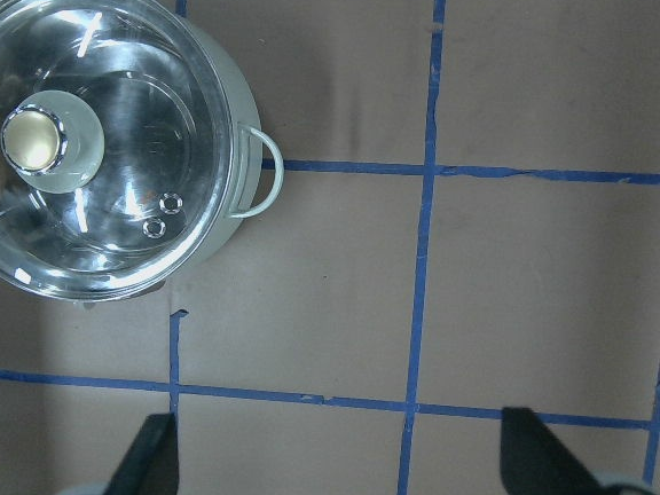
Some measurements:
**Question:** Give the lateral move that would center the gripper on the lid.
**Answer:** 157 mm left

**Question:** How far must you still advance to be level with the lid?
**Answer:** 210 mm

